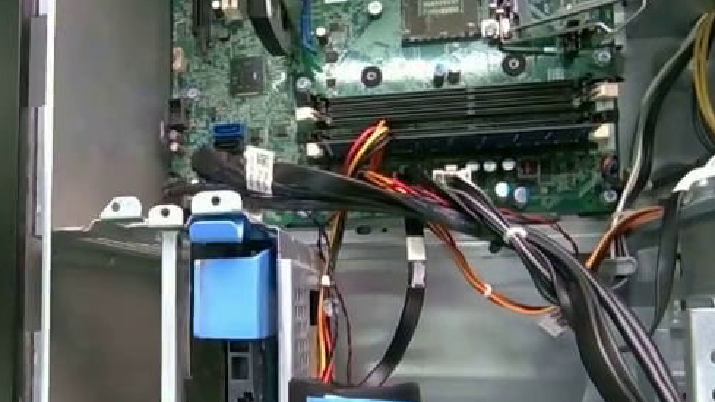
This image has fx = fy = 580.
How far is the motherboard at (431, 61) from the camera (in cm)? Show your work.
Actual size ≈ 24.4 cm
Endpoints: (172, 53), (620, 68)
Apparent size = sqrt((620 - 172)^2 + (68 - 53)^2) = 448 px
Distance = focal length * actual size / apparent size = 580 * 24.4 / 448 = 31.6 cm
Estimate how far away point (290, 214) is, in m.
0.328
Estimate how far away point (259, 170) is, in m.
0.258
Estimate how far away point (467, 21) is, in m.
0.310
